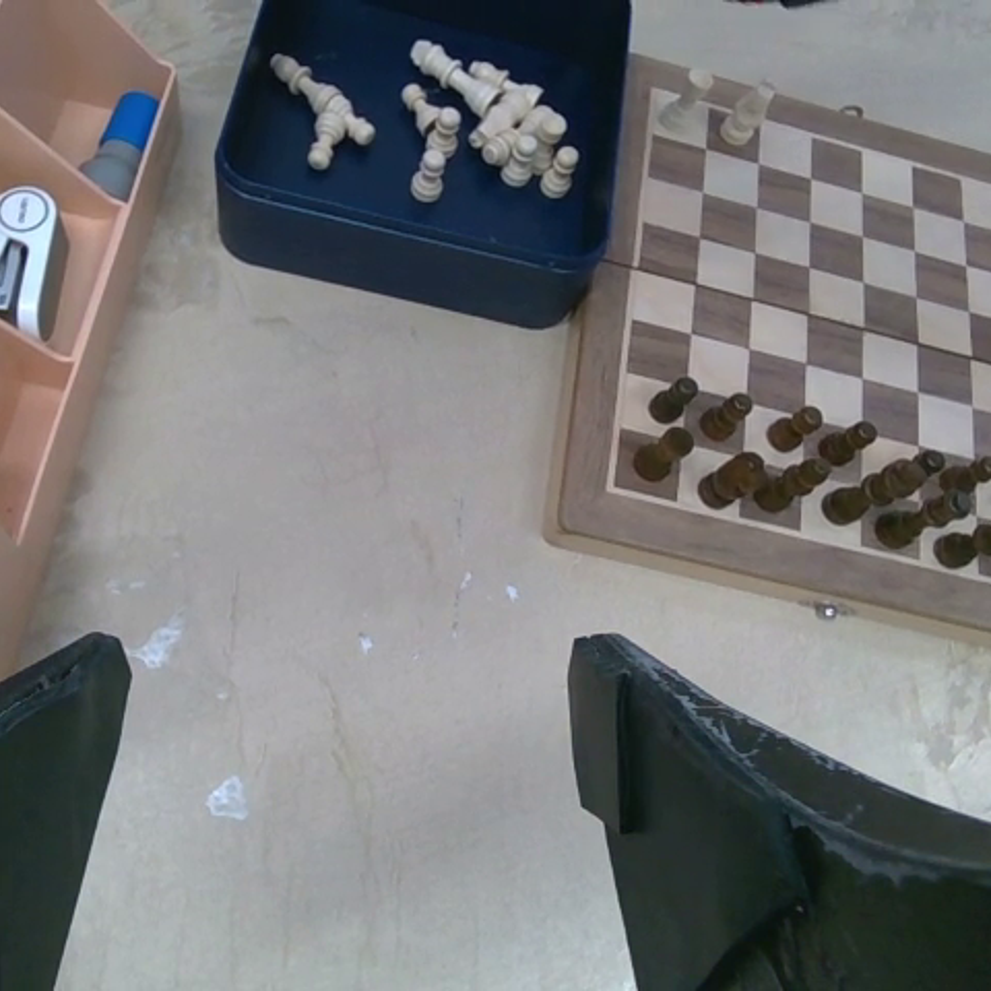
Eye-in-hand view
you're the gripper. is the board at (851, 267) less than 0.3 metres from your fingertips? No
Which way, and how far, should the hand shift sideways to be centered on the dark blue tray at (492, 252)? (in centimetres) Right 5 centimetres
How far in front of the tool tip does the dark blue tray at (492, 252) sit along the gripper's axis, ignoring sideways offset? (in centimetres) 27 centimetres
